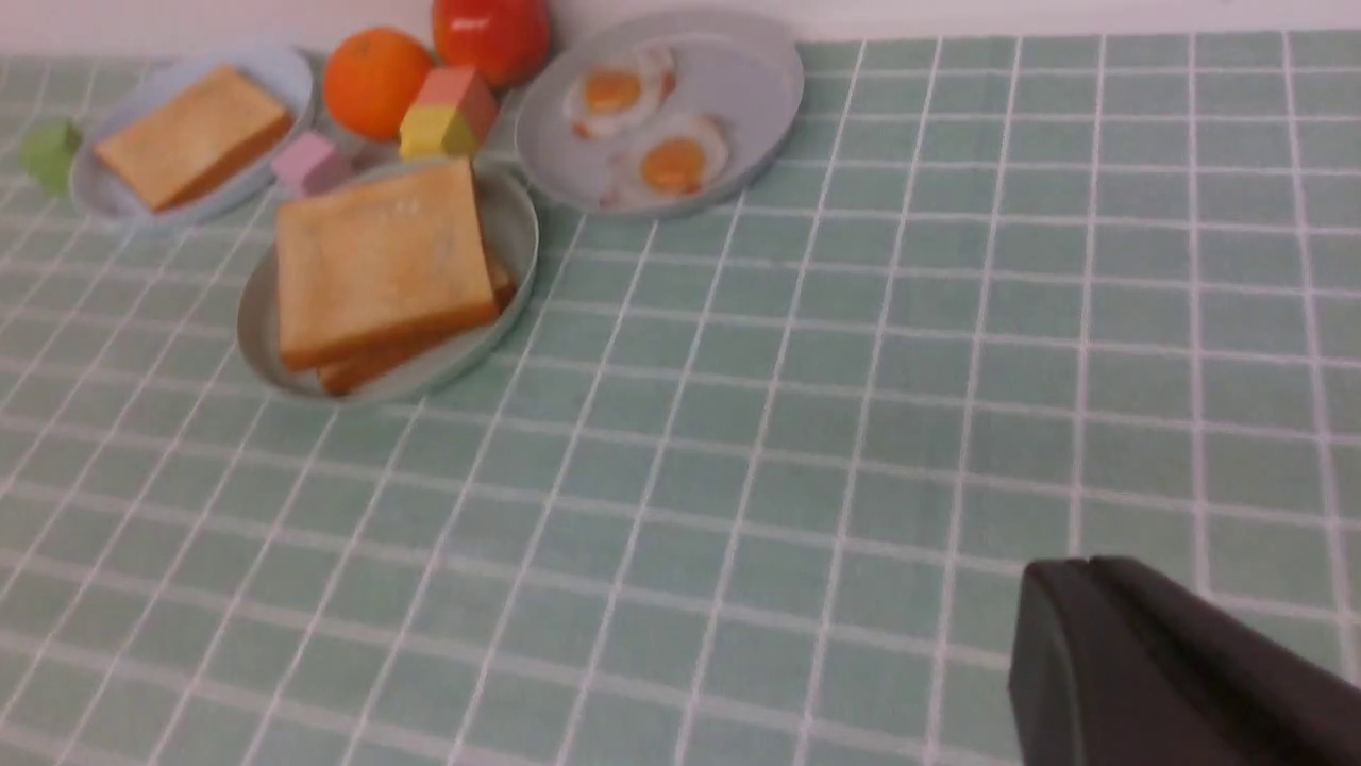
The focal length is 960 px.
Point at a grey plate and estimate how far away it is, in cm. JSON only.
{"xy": [739, 67], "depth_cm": 63.3}
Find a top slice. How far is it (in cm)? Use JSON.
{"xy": [385, 283], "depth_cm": 53.1}
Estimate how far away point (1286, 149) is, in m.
0.50
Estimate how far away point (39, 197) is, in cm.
74.2
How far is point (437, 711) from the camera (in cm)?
42.3
